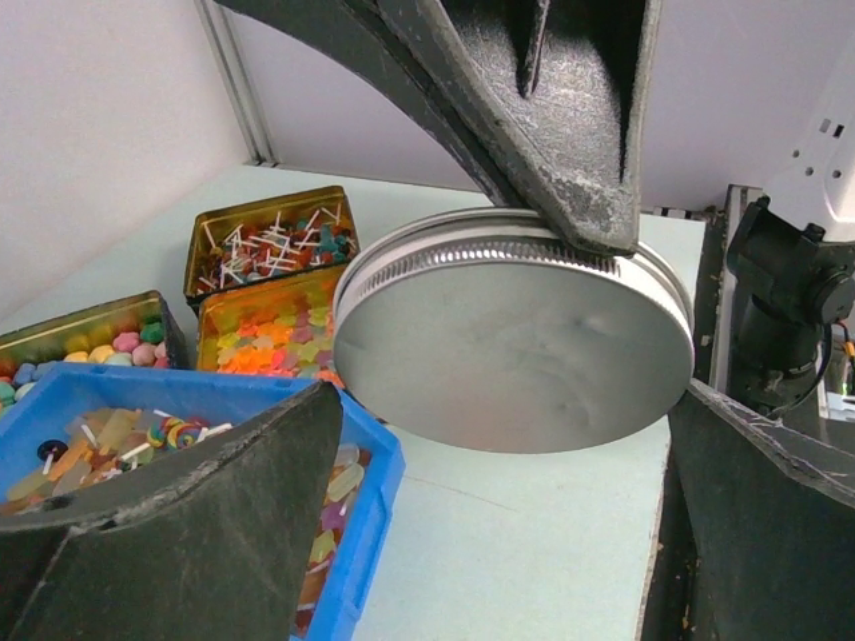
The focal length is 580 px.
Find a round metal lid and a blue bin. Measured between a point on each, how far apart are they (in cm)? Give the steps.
Round metal lid: at (513, 339), depth ≈ 12.0 cm
Blue bin: at (80, 387), depth ≈ 39.4 cm
Gap across the image ≈ 30.0 cm
Depth gap = 39.4 − 12.0 = 27.4 cm
Distance = √(gap across the image² + depth gap²) = √(30.0² + 27.4²) = 40.6 cm
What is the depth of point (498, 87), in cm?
10.6
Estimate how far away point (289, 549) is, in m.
0.114
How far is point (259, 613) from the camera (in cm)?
10.1
